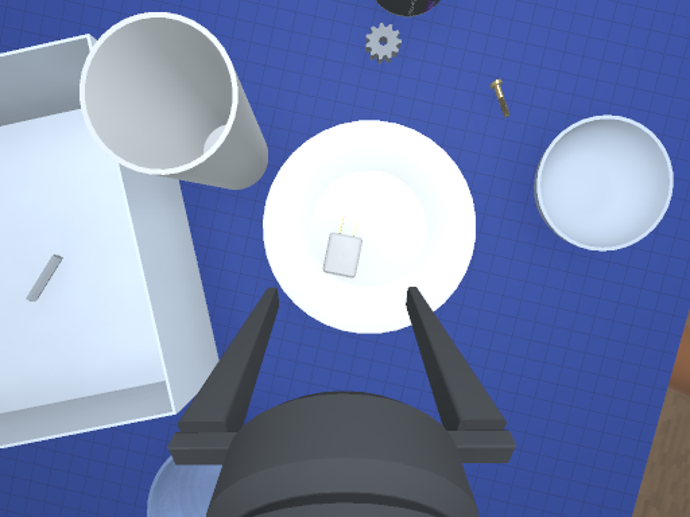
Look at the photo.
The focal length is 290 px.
Input: The plate at (392, 224): lateral and vertical shift needed to align the TCP? Tell me briefly.
Output: Go 1.8 inches right and 0.5 inches up.
Input: How do I reposition the tool tip sideways and up or down so it's aimed at the bolt? Tell me briefly.
Output: Roughly 5.6 inches right and 4.6 inches up.
Input: Give the distance from the end effector fingertips to the bowl at (604, 183). Tell me briefly.
Output: roughly 10.4 inches
Input: Does the gear lie closer than 19 inches to the tips of the claw? (Y/N)
Output: Y.
Input: What is the Euclidean distance from the gripper fingertips to the charger? Tell me briefly.
Output: The gap is 2.8 inches.
Input: Should you shift left or right to be lined up with the cup? Tell me briefly.
Output: Left, I think.
Input: How far are the gripper fingertips from the driver bit? Tell me briefly.
Output: I'd put it at 11.3 inches.
Input: the 3d offset from hand to the spot at pixel (161, 462) in hand frame
Tell me briefly.
Output: 7.0 inches left, 7.8 inches down and 0.2 inches forward in the hand's frame.
